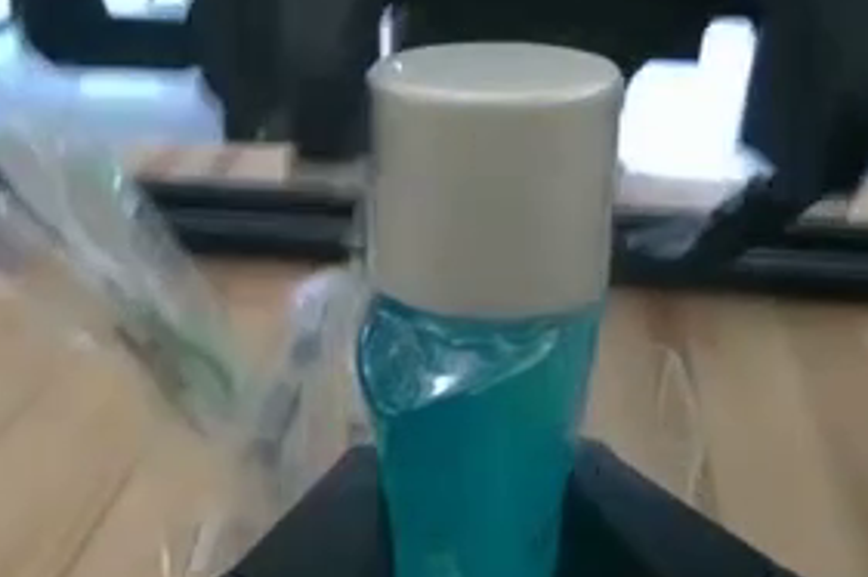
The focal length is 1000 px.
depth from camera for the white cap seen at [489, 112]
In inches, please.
Approximately 3.4 in
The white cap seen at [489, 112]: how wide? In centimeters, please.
Approximately 2.2 cm
